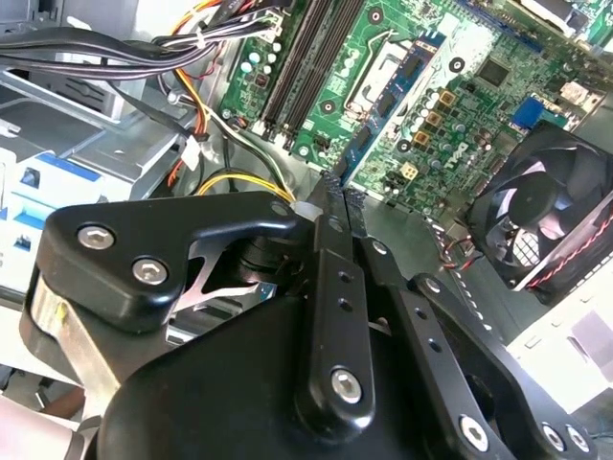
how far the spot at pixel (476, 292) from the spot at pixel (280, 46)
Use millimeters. 237 mm
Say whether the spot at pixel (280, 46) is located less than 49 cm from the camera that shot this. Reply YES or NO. YES
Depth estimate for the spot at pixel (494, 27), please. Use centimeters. 28.2 cm
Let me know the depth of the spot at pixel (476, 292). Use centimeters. 28.9 cm
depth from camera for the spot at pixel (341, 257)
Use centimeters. 10.1 cm
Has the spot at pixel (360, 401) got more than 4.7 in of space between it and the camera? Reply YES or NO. NO
